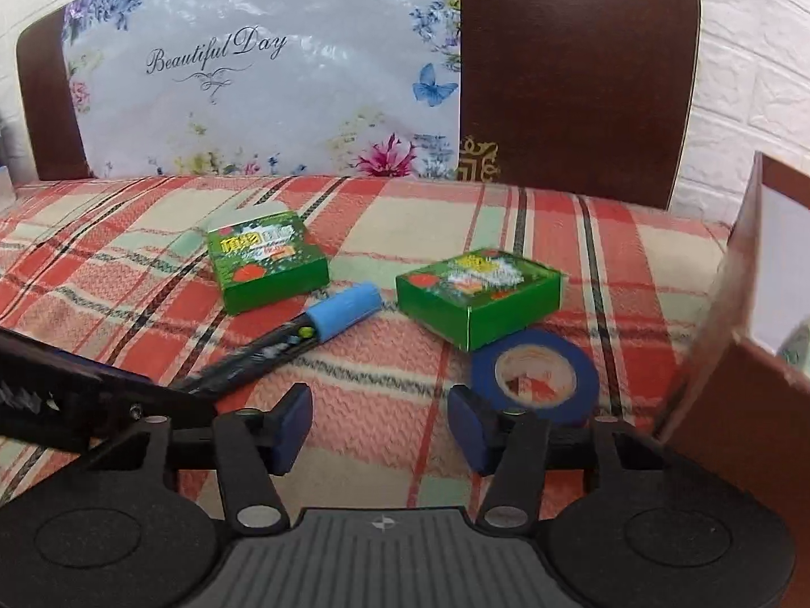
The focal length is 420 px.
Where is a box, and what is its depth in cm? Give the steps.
Pixel: (268, 261)
Opposite edges: (214, 275), (315, 243)
Size in pixels = sqrt((315 - 214)**2 + (275 - 243)**2) = 106 px
Actual size ~ 5.6 cm
Depth = focal length * actual size / size in pixels = 420 * 5.6 / 106 = 22.2 cm
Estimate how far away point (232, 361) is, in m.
0.168
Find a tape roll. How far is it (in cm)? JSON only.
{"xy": [535, 372], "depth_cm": 15.6}
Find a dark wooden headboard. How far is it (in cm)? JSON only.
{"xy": [575, 62], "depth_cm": 26.5}
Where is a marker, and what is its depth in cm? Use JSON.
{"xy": [291, 341], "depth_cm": 17.9}
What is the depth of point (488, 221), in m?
0.269
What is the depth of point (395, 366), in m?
0.178
